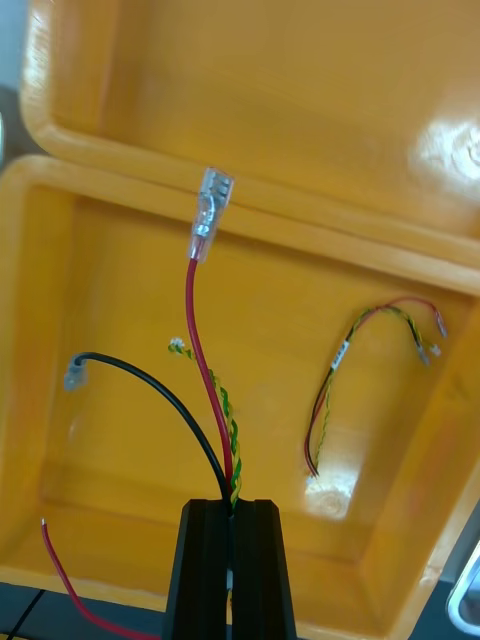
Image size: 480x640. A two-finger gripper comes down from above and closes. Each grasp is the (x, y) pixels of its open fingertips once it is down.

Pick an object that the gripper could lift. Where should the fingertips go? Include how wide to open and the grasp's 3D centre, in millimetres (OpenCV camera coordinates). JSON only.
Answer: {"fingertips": [[106, 317], [113, 388]], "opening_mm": 58, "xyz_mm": [-92, 26, 301]}

